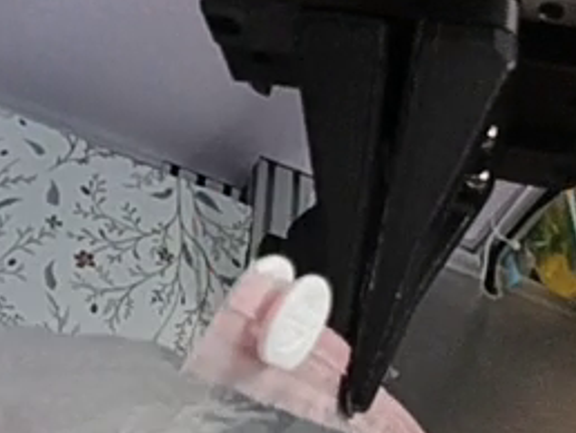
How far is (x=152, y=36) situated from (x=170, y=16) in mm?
30

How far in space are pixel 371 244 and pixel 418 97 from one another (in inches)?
1.21

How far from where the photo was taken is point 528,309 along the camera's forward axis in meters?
0.865

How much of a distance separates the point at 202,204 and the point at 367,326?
1.965 ft

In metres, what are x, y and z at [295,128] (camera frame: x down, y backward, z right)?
(-0.093, -0.804, 0.009)

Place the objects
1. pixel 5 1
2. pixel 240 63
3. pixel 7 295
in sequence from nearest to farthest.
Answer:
1. pixel 240 63
2. pixel 7 295
3. pixel 5 1

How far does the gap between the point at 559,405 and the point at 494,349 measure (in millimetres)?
97

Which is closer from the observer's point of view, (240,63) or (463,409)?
(240,63)

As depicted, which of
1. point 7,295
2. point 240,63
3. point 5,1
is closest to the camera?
point 240,63

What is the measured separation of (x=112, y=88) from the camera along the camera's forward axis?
763mm

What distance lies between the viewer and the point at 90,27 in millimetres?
716

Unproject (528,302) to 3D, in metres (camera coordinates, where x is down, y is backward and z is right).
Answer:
(0.101, -0.873, 0.286)

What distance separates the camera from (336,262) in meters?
0.153

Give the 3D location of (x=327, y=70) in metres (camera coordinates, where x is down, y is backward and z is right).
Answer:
(-0.030, -0.154, 0.008)

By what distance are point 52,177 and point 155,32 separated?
0.573ft

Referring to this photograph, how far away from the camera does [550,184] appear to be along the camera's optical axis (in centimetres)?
19.8

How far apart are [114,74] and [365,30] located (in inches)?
25.17

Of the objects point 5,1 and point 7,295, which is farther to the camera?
point 5,1

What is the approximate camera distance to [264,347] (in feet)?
0.360

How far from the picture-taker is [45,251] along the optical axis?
2.025 feet

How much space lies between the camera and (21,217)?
2.059ft

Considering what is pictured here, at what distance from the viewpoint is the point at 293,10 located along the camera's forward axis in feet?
0.525
